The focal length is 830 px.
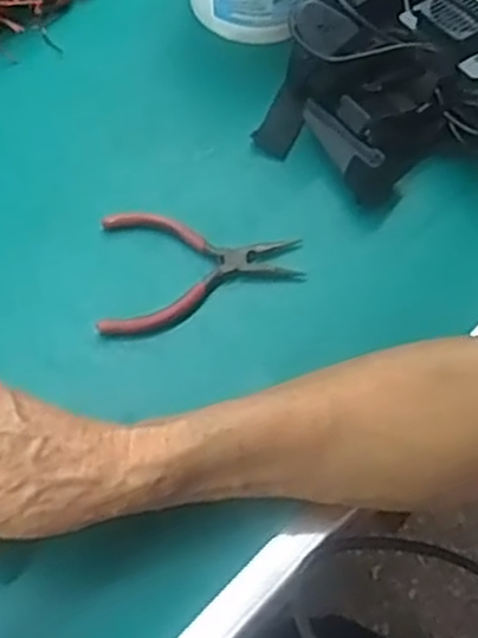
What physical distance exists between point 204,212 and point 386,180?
121mm

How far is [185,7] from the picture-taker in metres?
0.600

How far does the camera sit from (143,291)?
506 mm

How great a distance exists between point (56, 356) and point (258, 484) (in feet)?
0.474

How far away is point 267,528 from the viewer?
44.0cm

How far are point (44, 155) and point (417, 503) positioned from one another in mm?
321

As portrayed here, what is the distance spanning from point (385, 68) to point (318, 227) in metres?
0.113

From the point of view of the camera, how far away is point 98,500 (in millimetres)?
406

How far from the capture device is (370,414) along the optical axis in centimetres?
41.6

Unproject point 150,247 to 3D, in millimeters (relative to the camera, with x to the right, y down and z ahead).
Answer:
(-54, -45, 517)

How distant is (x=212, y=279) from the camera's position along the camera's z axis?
500mm

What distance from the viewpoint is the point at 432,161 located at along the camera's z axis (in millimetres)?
547

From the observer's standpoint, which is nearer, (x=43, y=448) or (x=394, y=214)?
(x=43, y=448)

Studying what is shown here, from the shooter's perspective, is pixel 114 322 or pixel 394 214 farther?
pixel 394 214

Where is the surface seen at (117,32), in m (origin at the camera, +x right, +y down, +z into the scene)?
(-0.091, -0.212, 0.594)

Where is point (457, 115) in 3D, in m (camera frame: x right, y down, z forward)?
(0.143, -0.132, 0.518)

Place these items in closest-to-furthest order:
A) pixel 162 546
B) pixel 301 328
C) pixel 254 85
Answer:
pixel 162 546 → pixel 301 328 → pixel 254 85

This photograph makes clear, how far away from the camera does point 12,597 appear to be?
449 mm

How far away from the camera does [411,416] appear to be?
0.414m

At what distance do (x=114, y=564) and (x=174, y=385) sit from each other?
9.3 cm

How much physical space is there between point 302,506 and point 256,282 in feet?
0.440

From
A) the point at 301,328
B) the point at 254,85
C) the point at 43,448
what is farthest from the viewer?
the point at 254,85
